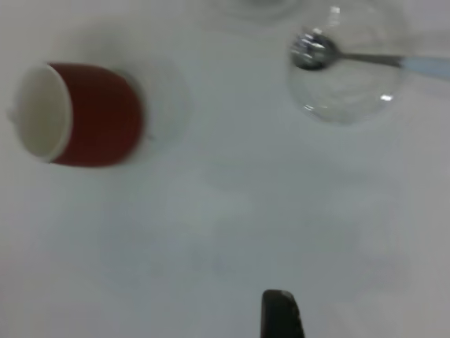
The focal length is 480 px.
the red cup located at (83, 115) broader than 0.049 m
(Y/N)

Y

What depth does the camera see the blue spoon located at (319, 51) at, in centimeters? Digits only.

36.0

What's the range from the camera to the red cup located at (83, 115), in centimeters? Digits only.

39.0

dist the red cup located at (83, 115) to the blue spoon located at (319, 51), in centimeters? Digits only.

19.0

